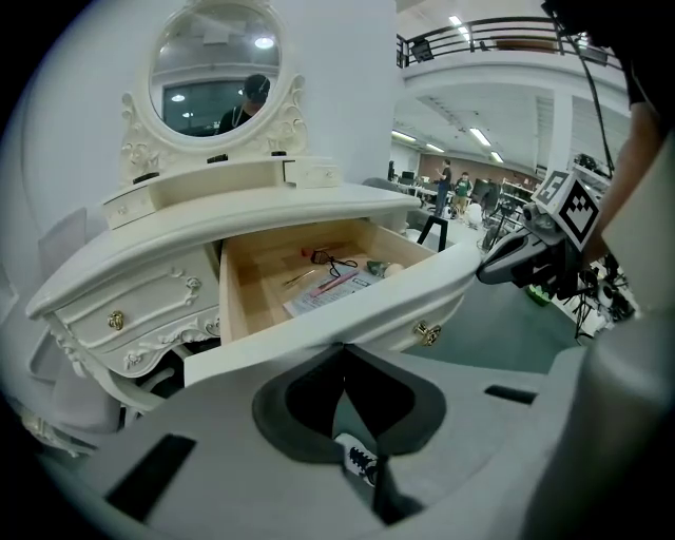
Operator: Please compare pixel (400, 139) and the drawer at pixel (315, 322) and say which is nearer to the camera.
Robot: The drawer at pixel (315, 322)
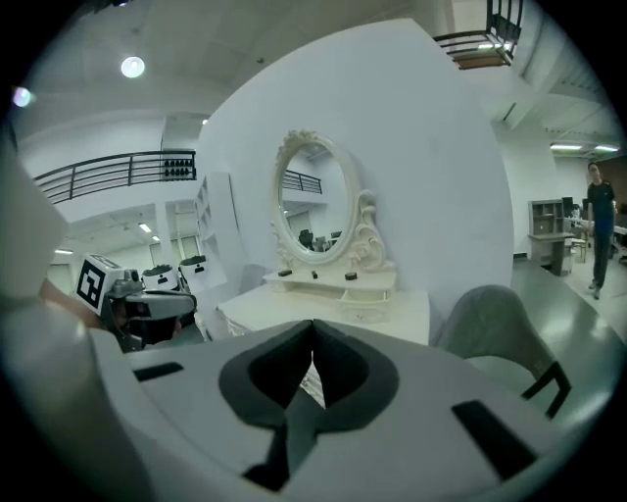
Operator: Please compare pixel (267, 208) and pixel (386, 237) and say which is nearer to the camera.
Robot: Pixel (386, 237)
